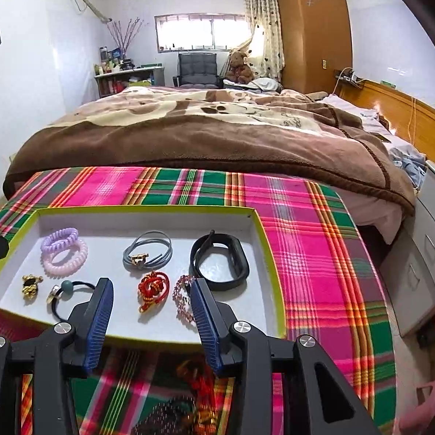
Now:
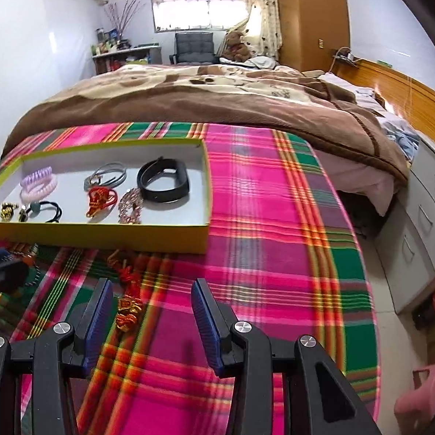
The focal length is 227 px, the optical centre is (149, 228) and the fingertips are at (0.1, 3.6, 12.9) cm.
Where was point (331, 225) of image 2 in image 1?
[370, 299]
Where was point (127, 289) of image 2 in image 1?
[199, 397]
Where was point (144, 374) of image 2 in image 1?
out of view
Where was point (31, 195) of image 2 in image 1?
[58, 268]
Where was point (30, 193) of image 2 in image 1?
[56, 264]
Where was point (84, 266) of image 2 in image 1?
[146, 373]
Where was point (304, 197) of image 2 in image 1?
[346, 270]
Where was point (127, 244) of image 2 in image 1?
[194, 349]
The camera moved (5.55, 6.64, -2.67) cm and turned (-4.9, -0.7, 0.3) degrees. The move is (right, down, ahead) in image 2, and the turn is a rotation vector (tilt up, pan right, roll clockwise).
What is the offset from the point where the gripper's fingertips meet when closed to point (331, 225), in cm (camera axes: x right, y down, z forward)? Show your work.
Match in image 1: (370, 299)
Lens distortion: too large to triangulate
Depth: about 17.5 cm
Right of the camera: about 18.5 cm
Down from the camera: about -0.3 cm
Offset = (right, down, depth) - fingertips = (18.5, -0.3, 17.5) - (0.1, 3.6, 12.9) = (18.4, -3.9, 4.6) cm
Between the fingers? no
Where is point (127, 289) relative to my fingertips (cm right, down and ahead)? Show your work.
Match in image 1: (199, 397)
Lens distortion: too large to triangulate
Depth: about 16.4 cm
Right of the camera: about -1.7 cm
Down from the camera: about 4.6 cm
Offset = (right, down, depth) - fingertips = (-1.7, 4.6, 16.4) - (0.1, 3.6, 12.9) = (-1.8, 1.0, 3.5) cm
Between the fingers? no
